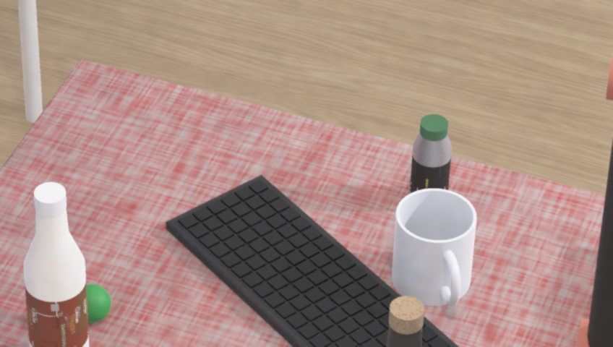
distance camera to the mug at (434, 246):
244 cm
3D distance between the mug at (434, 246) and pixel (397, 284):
9 cm
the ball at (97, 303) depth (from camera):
243 cm
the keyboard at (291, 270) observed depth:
250 cm
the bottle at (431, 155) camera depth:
255 cm
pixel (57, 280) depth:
230 cm
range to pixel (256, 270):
250 cm
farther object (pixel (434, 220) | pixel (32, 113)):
pixel (32, 113)
